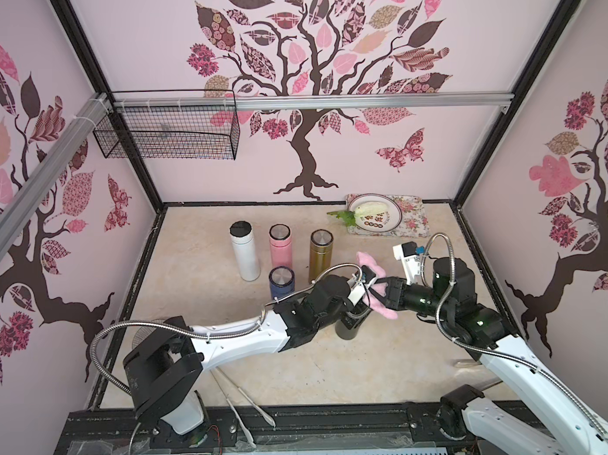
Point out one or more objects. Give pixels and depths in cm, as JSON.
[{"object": "floral rectangular tray", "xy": [413, 223], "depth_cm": 117.5}, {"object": "diagonal aluminium left bar", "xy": [23, 209], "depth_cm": 61.6}, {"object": "metal tongs", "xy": [265, 416], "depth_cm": 74.6}, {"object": "white thermos black lid", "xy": [241, 234], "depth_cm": 84.8}, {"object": "pink thermos", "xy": [280, 234], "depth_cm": 86.2}, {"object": "horizontal aluminium back bar", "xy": [122, 102], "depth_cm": 91.7}]
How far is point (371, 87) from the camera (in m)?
0.942
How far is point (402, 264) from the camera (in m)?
0.673
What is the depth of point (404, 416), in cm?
76.1
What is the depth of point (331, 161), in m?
1.160
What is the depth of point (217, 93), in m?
0.941
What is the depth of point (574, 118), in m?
0.766
